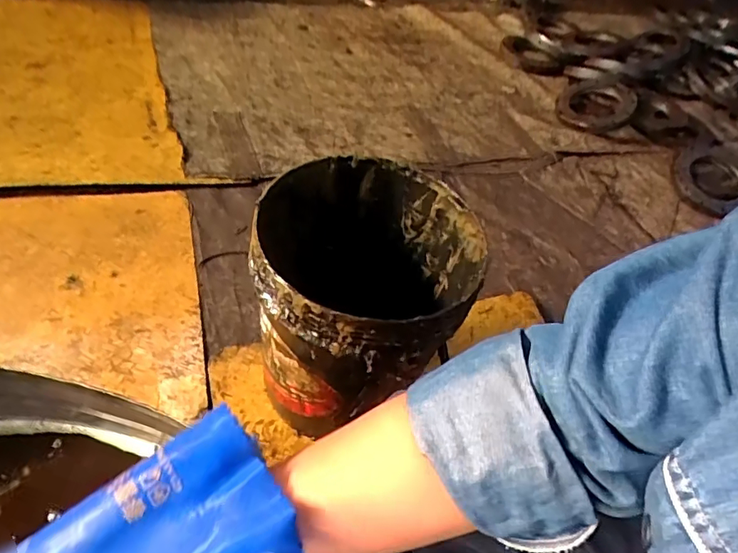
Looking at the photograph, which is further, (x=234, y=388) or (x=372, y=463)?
(x=234, y=388)

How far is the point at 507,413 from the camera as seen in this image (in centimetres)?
26.9

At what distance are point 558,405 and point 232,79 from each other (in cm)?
134.5

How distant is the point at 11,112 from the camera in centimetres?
125.0

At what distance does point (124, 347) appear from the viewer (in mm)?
835

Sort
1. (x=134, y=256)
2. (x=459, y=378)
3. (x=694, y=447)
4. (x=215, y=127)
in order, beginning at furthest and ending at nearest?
(x=215, y=127) > (x=134, y=256) > (x=459, y=378) > (x=694, y=447)

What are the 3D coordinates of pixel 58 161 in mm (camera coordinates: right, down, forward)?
(-676, -251, 1104)

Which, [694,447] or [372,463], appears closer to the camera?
[694,447]

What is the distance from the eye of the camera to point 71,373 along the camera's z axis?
79.7 cm

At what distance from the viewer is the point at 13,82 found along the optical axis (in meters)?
1.358

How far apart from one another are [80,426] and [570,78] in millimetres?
1423

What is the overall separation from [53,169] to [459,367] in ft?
3.649

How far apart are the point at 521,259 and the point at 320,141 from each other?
51.1 cm

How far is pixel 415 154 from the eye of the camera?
1126 mm

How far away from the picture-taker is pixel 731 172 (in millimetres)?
1485

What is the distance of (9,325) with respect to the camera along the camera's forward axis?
84.6 centimetres

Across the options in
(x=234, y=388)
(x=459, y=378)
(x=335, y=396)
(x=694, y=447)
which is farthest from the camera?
(x=234, y=388)

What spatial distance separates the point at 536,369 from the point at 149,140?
44.94 inches

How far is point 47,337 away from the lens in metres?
0.837

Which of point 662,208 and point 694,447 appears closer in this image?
point 694,447

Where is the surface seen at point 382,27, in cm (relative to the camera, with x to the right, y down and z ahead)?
(3.2, -60.9, 124.0)

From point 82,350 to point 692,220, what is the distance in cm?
148.3

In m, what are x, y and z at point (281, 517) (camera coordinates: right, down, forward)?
(-0.044, 0.120, 0.253)
